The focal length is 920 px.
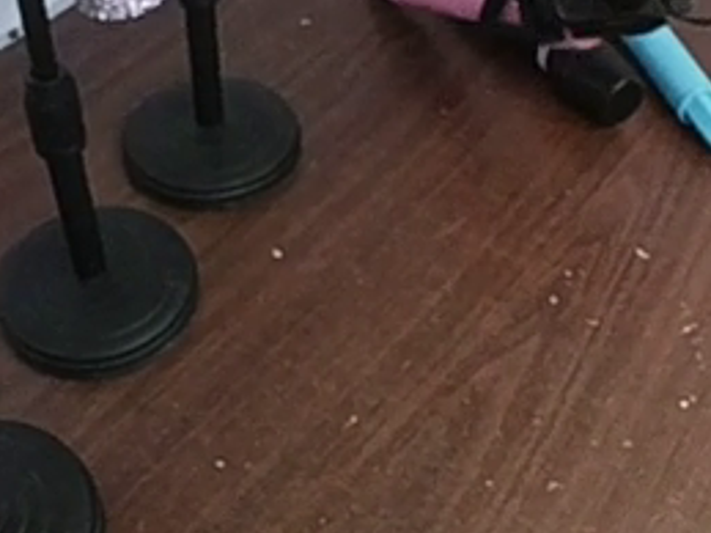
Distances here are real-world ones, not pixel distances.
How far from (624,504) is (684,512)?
0.03m

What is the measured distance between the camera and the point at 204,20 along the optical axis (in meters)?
0.48

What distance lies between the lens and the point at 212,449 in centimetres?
42.3

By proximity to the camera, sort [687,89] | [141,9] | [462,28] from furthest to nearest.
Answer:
[462,28]
[687,89]
[141,9]

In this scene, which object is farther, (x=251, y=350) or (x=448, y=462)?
(x=251, y=350)

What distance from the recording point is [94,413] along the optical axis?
43.3 cm

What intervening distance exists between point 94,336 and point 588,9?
302mm

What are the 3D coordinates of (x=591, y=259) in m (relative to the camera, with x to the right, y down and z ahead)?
(0.133, -0.003, 0.509)

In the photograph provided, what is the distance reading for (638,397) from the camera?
0.45m

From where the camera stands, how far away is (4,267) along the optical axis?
474mm

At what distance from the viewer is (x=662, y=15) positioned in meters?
0.47

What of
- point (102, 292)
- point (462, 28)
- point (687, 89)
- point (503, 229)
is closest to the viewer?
point (102, 292)

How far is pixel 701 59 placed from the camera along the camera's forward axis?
0.64 metres

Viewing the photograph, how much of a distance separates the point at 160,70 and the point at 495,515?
14.85 inches

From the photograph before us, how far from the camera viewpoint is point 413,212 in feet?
1.74

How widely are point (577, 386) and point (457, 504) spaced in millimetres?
92

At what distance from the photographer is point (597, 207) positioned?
0.54 meters

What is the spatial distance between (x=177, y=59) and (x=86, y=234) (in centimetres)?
22.2

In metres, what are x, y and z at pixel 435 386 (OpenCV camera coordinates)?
(0.039, 0.059, 0.451)

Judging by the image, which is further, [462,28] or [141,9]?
[462,28]

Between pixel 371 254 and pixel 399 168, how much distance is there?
2.76 inches

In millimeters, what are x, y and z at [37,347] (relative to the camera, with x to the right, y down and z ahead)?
(-156, 42, 437)
